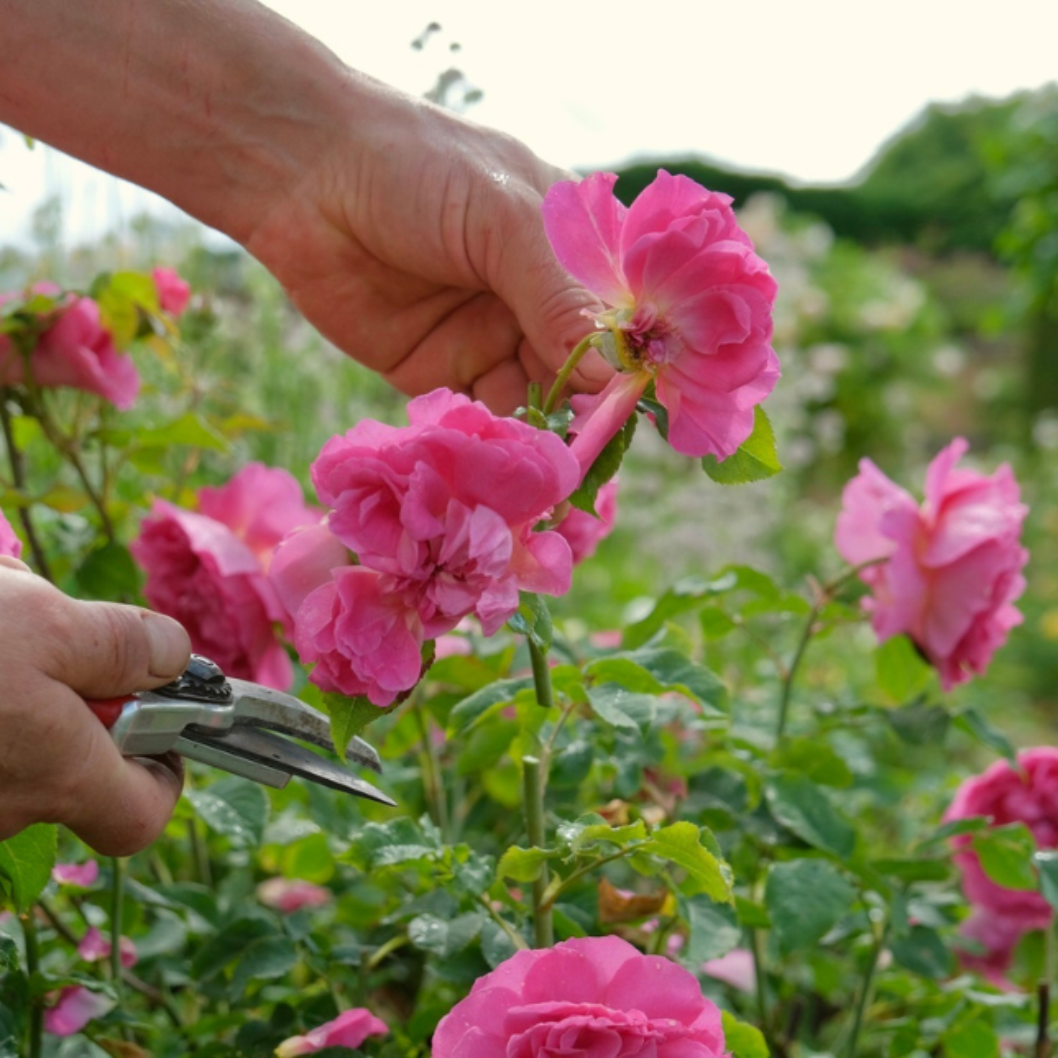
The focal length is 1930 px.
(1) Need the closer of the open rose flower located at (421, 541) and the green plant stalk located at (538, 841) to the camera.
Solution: open rose flower
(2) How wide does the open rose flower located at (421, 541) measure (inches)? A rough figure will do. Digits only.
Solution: 3
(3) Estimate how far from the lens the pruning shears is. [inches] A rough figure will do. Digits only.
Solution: 27
